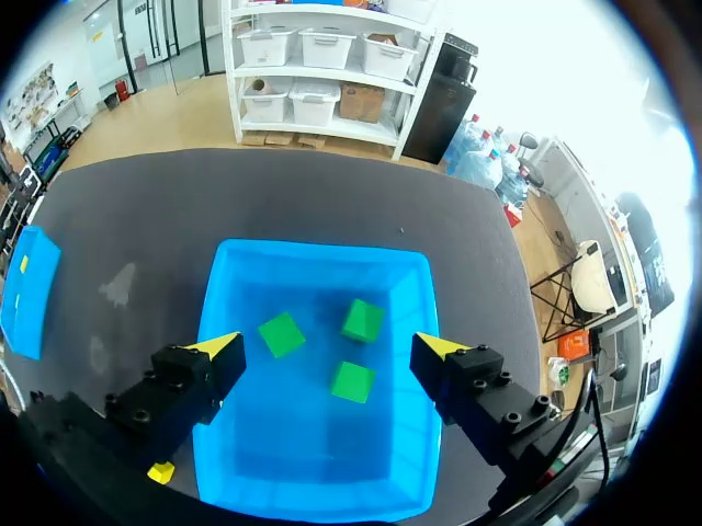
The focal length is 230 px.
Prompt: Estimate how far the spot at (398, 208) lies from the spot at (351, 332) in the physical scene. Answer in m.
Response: 0.184 meters.

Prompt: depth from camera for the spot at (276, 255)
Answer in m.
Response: 0.170 meters.

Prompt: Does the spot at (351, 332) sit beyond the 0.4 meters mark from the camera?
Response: No.

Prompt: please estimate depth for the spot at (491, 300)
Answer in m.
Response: 0.248 meters.

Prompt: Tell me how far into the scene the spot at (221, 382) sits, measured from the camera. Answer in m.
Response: 0.072 meters.

